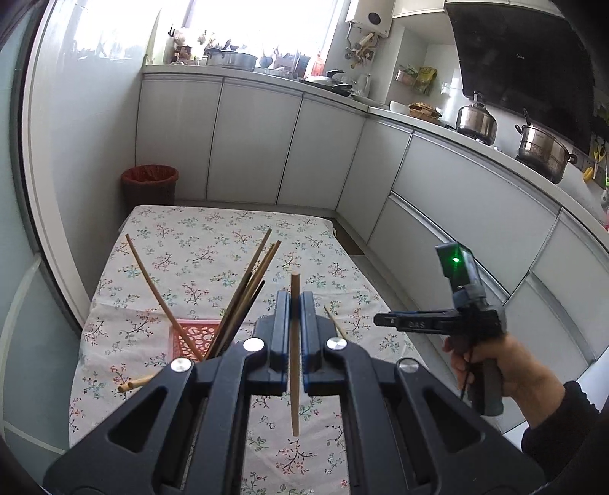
(1) I'd like the distance from the camera to the point at x=410, y=344. Report lengths in cm.
Solution: From where the picture was taken, the point at x=410, y=344 is about 41 centimeters away.
(2) I'd like the distance from the camera to the point at x=349, y=303. Report lengths in cm.
Solution: From where the picture was taken, the point at x=349, y=303 is about 48 centimeters away.
(3) I'd like the distance from the camera to the point at x=273, y=101. Report lengths in cm.
Solution: From where the picture was taken, the point at x=273, y=101 is about 98 centimeters away.
(4) I'd like the distance from the camera to the point at x=181, y=286. Report lengths in cm.
Solution: From where the picture was taken, the point at x=181, y=286 is about 40 centimeters away.
(5) I'd like the distance from the camera to the point at x=386, y=256. Report lengths in cm.
Solution: From where the picture was taken, the point at x=386, y=256 is about 107 centimeters away.
(6) I'd like the distance from the camera to the point at x=269, y=165. Report lengths in cm.
Solution: From where the picture was taken, the point at x=269, y=165 is about 118 centimeters away.
(7) Estimate the distance between the camera and the point at x=239, y=63. Report lengths in cm.
Solution: From the lens, the point at x=239, y=63 is about 87 centimeters away.
